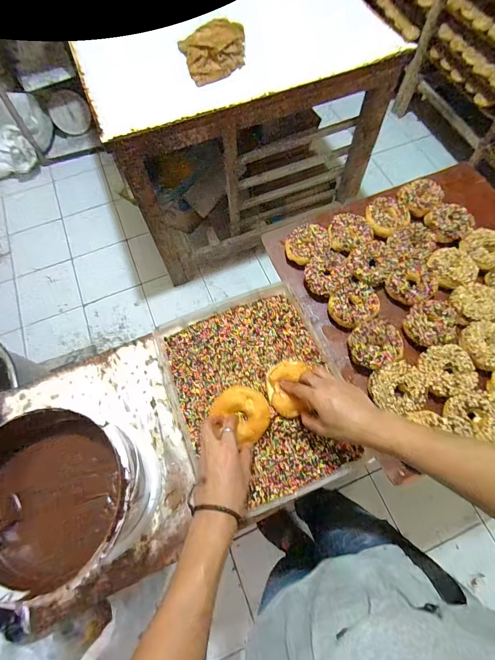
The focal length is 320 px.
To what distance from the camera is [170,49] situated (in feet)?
3.624

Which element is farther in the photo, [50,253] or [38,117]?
[38,117]

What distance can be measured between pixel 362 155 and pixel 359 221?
0.913 m

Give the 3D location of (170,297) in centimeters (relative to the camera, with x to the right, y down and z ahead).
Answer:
(-39.4, -16.9, 165.6)

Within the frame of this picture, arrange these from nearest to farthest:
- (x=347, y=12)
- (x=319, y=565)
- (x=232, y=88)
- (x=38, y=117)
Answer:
1. (x=319, y=565)
2. (x=232, y=88)
3. (x=347, y=12)
4. (x=38, y=117)

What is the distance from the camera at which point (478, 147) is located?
5.783ft

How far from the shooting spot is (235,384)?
0.577 meters

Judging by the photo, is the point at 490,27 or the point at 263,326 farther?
the point at 490,27

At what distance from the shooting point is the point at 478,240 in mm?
685

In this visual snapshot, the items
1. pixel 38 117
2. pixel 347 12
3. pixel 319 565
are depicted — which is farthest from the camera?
pixel 38 117

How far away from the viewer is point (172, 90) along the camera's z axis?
3.332 ft

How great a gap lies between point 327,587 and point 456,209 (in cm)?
78.2

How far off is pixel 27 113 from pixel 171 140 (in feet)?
5.870

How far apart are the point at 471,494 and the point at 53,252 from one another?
2.135 metres

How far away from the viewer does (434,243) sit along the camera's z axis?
27.29 inches

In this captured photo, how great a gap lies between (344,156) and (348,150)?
3.1 cm

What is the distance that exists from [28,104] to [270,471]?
8.959 feet

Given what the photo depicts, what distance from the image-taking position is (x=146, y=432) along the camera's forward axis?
59.5 centimetres

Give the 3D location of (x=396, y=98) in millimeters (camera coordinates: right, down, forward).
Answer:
(1024, -1592, 2217)

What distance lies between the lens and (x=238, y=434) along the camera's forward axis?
0.521m

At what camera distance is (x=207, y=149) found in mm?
1154

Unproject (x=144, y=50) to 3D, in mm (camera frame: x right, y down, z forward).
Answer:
(-354, -959, 1104)

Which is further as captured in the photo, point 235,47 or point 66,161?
point 66,161
